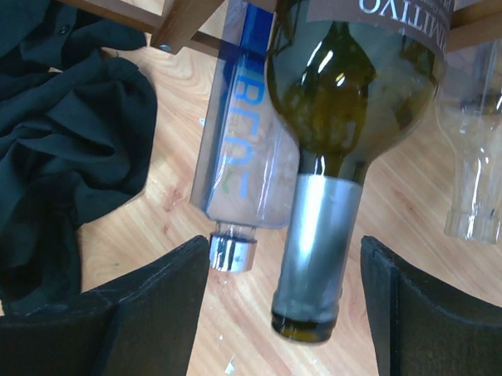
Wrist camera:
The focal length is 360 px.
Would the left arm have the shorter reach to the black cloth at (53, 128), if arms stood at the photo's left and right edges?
yes
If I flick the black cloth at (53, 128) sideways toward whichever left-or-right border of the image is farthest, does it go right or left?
right
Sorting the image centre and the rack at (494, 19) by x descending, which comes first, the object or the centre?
the object
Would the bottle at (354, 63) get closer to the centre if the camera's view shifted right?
yes
